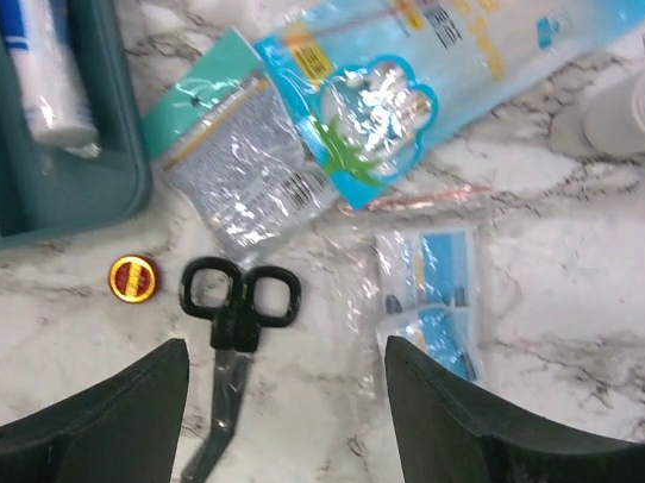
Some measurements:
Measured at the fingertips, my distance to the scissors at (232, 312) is 10 cm.
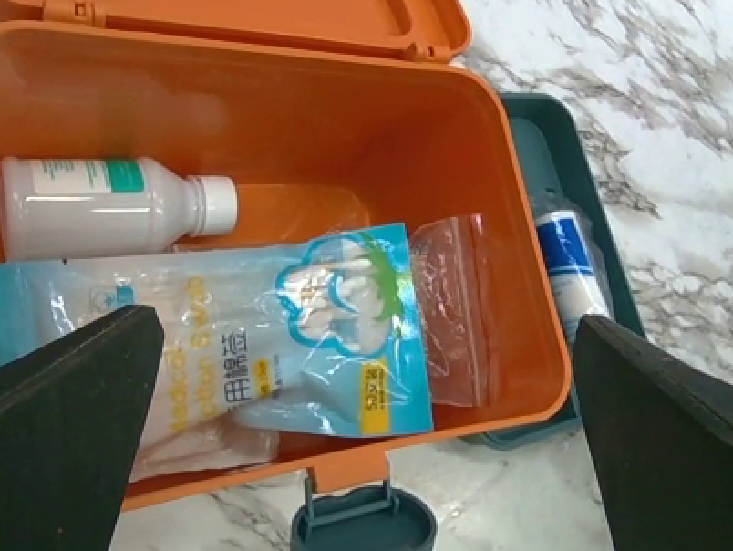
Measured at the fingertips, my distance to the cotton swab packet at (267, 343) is 16 cm.
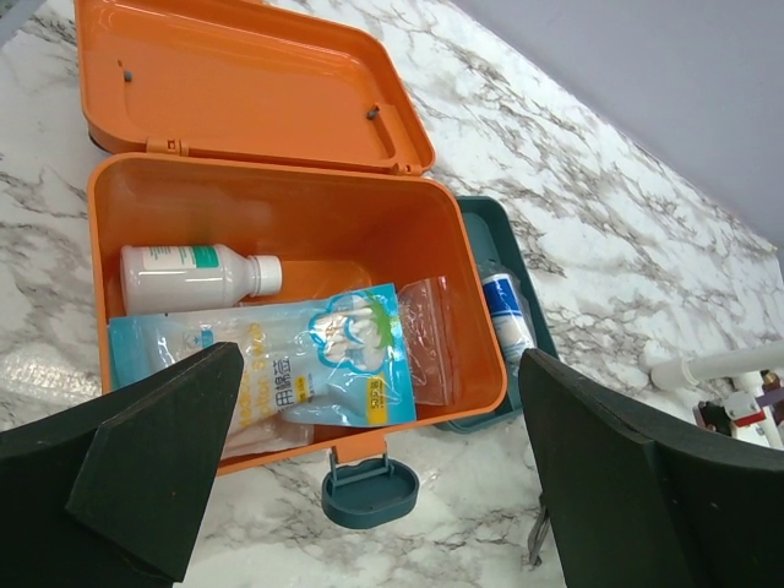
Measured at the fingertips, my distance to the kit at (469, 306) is 18 cm.
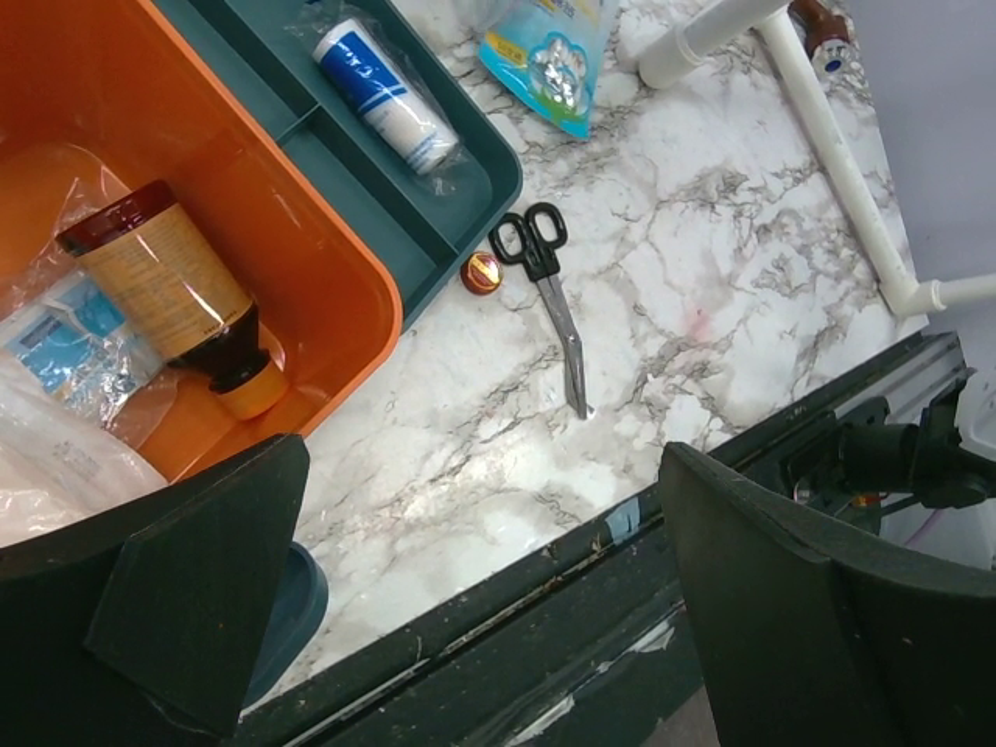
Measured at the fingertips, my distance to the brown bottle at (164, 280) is 16 cm.
